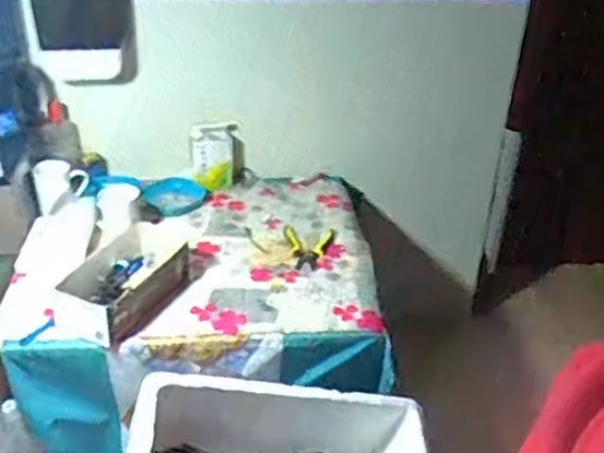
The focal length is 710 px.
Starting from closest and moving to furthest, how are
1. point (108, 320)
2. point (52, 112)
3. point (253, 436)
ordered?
point (108, 320) → point (253, 436) → point (52, 112)

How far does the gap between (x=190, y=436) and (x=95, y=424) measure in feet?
0.587

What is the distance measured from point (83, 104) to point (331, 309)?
0.696 meters

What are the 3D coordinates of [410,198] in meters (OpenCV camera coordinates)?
(0.268, -0.071, 1.755)

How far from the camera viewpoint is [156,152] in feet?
5.261

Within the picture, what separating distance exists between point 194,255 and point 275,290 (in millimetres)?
181

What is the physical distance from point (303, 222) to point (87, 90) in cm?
54.5

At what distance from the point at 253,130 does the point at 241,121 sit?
0.042 m

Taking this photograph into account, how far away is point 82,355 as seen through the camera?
4.134 feet

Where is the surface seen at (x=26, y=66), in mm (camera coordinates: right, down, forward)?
(-554, -324, 1428)

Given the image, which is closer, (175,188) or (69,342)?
(69,342)

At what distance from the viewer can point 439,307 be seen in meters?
1.843

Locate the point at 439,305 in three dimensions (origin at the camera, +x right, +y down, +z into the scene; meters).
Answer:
(0.357, 0.203, 1.842)

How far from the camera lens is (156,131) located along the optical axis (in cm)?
156.7

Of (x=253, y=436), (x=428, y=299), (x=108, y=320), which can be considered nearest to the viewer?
(x=108, y=320)

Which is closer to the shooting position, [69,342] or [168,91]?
[69,342]

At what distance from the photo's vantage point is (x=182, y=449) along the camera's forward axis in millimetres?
1293

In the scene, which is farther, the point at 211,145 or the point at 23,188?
the point at 211,145

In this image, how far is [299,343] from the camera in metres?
1.308

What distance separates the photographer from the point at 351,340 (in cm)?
131.2

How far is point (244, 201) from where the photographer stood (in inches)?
64.43

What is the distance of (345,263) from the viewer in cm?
146.3

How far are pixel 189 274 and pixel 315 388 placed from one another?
336 millimetres
